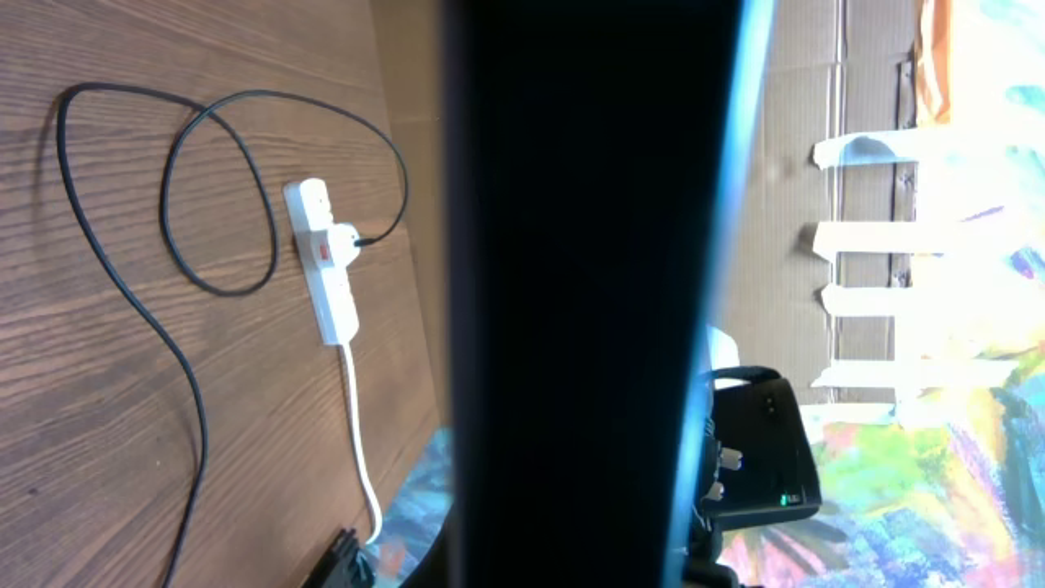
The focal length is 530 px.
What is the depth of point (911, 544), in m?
0.988
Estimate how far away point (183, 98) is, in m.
0.476
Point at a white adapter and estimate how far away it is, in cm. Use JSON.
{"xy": [329, 250], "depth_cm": 61.9}
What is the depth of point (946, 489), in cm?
95.3
